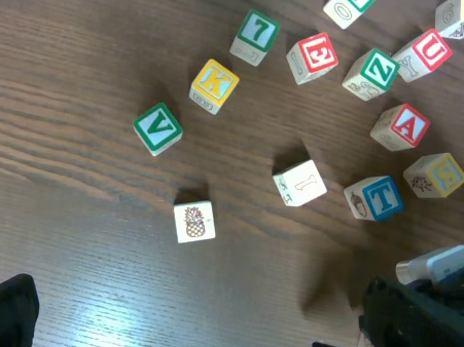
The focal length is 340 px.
If this photo were rotated 90 degrees clockwise, would the yellow-faced cube at column 214, row 83 be below or above the white picture cube at column 299, row 182?
Answer: above
If a spotlight sweeping sideways lit the yellow-faced cube at column 214, row 83 first and then the white picture cube at column 299, row 182, which way was it moving, left or right?
Answer: right
